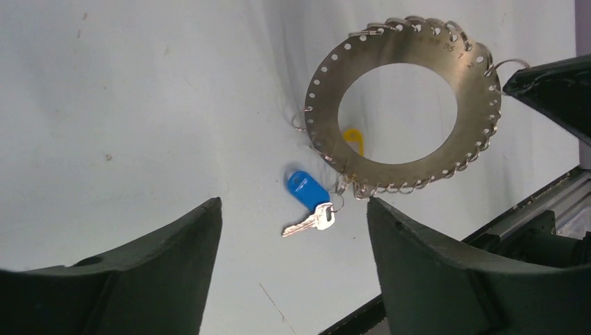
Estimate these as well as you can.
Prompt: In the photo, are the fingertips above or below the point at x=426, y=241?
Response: The fingertips appear above the point at x=426, y=241 in the photo.

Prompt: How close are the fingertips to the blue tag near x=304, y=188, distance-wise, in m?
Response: About 0.099 m straight-line.

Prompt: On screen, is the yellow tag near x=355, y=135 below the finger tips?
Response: No.

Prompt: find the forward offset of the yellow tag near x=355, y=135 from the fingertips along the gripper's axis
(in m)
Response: Roughly 0.125 m ahead of the tips.

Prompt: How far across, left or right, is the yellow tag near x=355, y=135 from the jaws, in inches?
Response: Maybe 2.2 in right.

